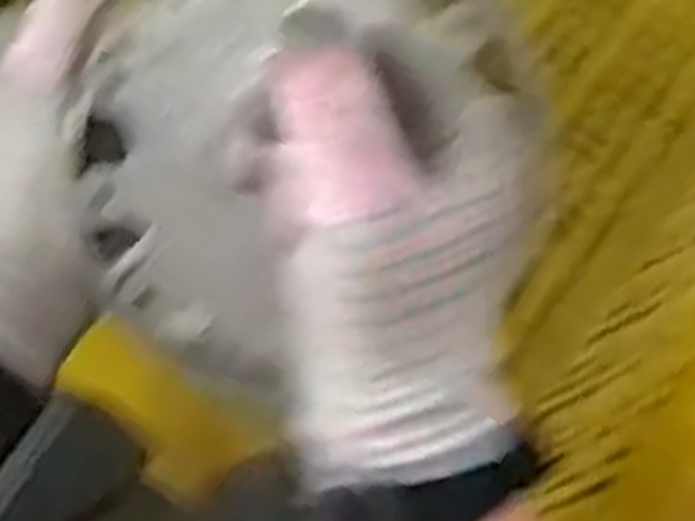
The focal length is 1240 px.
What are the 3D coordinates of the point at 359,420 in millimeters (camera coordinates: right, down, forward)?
(3, 42, 339)

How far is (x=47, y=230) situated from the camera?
37.8 centimetres

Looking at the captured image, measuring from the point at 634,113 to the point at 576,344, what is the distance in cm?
20.7

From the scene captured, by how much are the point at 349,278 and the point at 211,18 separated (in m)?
0.111

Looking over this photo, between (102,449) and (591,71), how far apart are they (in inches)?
29.04

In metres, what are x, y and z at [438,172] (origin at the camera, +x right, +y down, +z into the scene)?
(0.023, -0.023, 0.323)

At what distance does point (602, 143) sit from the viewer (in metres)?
0.989

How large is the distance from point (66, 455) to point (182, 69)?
122 millimetres

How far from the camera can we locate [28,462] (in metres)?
0.360

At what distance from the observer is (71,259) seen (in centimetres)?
38.3

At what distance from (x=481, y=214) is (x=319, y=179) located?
0.042 metres

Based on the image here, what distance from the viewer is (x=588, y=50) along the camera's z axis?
3.369 ft

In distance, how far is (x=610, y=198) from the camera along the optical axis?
96.6 centimetres

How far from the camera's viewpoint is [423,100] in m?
0.324

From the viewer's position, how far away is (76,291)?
387mm

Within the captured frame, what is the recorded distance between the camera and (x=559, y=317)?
3.041ft

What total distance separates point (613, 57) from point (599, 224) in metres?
0.155

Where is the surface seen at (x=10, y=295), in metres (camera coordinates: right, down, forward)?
(-0.103, 0.011, 0.376)
